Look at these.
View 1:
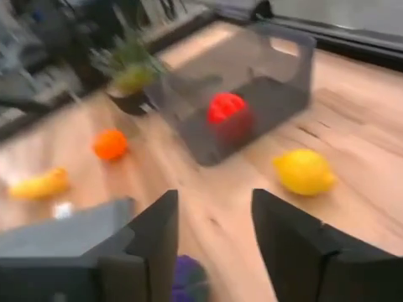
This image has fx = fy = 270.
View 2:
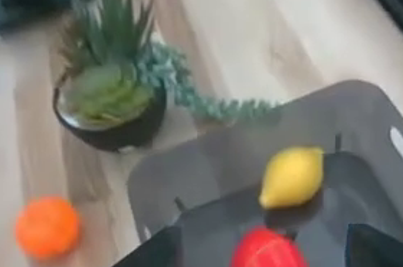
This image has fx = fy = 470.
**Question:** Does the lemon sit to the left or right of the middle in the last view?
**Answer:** Right.

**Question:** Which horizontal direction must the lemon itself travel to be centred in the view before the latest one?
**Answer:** Left.

